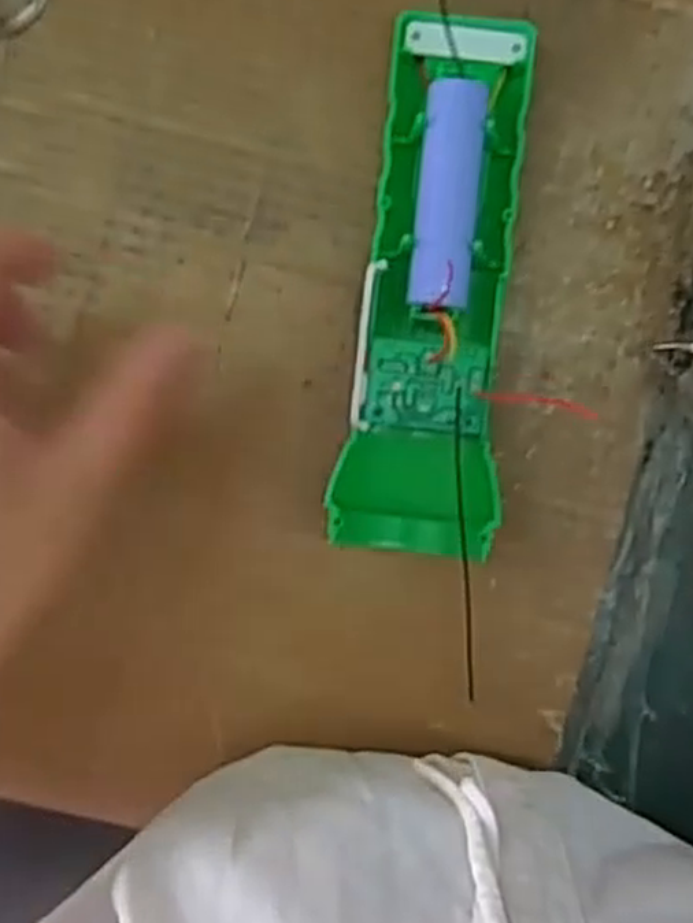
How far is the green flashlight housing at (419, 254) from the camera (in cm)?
31.5
